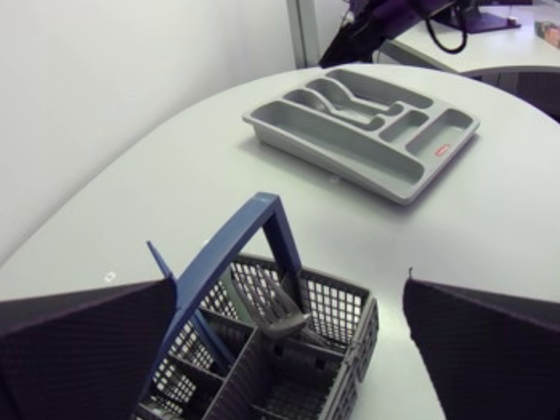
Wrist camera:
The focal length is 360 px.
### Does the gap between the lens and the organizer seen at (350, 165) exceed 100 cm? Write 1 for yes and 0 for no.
0

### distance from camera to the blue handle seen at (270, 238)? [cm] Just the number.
26.6

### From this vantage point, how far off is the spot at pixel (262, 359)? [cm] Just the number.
28.6

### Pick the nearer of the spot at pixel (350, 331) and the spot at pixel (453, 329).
spot at pixel (453, 329)

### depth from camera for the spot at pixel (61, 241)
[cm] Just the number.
56.7

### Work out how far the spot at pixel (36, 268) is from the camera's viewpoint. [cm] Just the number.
52.6

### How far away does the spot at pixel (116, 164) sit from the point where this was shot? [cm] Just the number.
73.2

